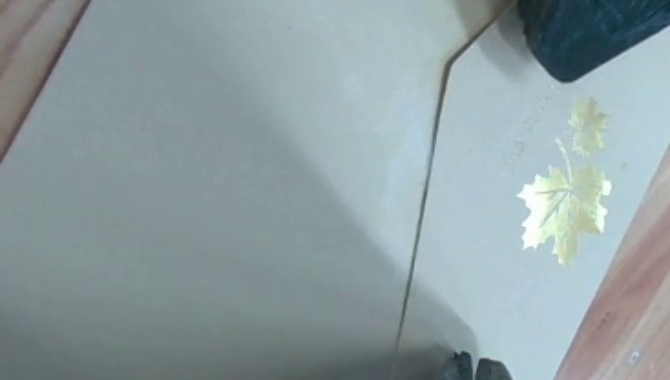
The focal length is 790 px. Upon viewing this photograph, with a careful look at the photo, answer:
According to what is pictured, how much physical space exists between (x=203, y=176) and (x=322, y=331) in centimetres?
3.3

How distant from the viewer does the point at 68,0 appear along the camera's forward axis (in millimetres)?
112

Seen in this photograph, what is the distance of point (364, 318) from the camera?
5.41 inches

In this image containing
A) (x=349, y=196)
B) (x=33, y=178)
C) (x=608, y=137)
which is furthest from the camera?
(x=608, y=137)

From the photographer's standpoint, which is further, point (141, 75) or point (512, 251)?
point (512, 251)

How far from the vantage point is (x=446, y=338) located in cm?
14.6

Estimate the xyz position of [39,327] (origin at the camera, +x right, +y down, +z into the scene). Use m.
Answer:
(-0.040, 0.019, 0.114)

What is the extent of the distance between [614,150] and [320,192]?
0.221 feet

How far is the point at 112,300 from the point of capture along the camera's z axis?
4.65 inches

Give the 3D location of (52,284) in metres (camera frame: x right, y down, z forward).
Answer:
(-0.038, 0.013, 0.114)

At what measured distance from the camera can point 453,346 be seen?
0.147m

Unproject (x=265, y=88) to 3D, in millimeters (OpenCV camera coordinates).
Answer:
(-10, -15, 124)

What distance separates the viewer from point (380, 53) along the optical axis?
13.2 centimetres

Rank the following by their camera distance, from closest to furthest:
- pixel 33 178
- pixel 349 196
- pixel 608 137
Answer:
pixel 33 178
pixel 349 196
pixel 608 137

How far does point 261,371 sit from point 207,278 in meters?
0.019

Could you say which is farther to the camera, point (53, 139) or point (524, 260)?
point (524, 260)

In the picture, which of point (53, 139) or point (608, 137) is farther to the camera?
point (608, 137)

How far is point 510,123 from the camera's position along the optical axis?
0.479ft

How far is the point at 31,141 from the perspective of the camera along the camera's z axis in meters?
0.111

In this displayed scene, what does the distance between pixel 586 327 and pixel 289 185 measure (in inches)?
3.05

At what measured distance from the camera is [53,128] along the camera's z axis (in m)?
0.112
